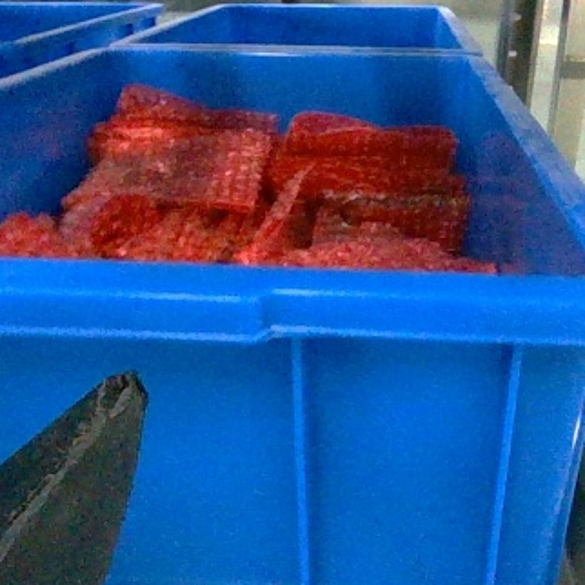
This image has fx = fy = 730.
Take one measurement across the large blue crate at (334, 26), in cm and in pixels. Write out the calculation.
Physical size ≈ 34.5 cm
Endpoints: (172, 23), (466, 30)
Apparent size = √((466 − 172)² + (30 − 23)²) = 294 px
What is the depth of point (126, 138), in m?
0.598
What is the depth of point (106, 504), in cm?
8.7
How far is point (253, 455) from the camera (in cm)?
24.1
